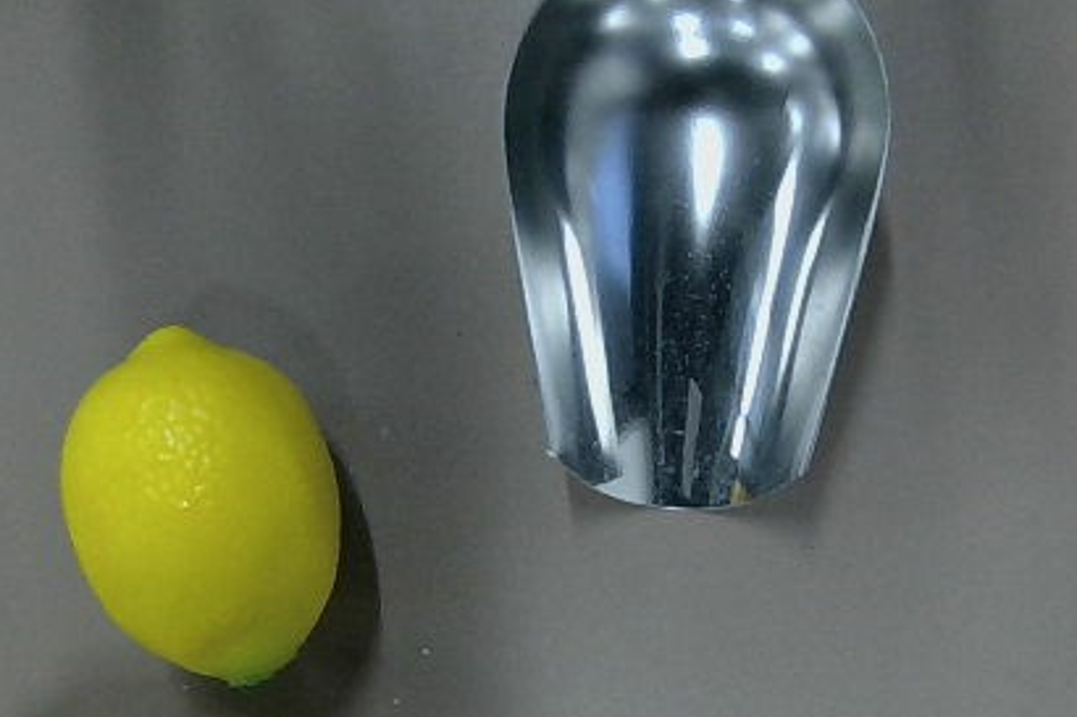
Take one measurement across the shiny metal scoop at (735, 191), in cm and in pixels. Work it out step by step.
True size: about 9.4 cm
Opposite edges: (513, 191), (876, 191)
Size in the image = 876 - 513 = 363 px
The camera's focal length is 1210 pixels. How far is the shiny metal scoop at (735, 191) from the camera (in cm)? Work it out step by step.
Distance from the camera = focal length * true size / size in the image = 1210 * 9.4 / 363 = 31.3 cm
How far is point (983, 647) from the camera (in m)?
0.348
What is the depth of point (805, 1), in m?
0.301
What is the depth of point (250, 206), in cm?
35.2
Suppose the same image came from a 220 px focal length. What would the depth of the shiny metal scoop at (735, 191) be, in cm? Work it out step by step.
Distance from the camera = focal length * true size / size in the image = 220 * 9.4 / 363 = 5.7 cm
